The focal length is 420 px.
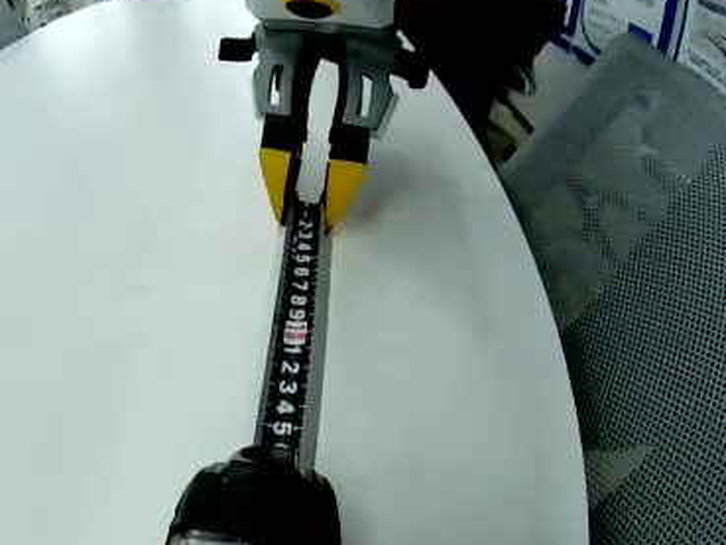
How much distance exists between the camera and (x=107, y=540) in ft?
0.40

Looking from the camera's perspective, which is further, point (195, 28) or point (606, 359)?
point (195, 28)

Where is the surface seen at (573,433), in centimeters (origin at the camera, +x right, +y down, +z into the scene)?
(12.2, 7.8, 20.1)

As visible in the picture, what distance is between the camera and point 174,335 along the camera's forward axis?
0.20 m

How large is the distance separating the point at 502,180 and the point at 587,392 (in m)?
0.21

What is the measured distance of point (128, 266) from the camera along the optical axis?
22.7 cm

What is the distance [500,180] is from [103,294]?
346 millimetres

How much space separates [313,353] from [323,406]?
2.7cm

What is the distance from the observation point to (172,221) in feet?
0.85

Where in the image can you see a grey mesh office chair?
[719,368]

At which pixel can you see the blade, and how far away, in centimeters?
(298, 319), 21.0 centimeters

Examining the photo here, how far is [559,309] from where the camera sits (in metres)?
0.29

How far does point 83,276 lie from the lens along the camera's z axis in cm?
21.7

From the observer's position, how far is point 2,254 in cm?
22.3

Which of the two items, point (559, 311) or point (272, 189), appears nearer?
point (272, 189)

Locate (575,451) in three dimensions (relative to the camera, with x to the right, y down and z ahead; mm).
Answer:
(122, 86, 193)

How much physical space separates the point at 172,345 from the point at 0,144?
40.4 cm

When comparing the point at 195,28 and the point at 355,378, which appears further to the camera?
the point at 195,28

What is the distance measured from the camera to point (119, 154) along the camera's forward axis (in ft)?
1.04
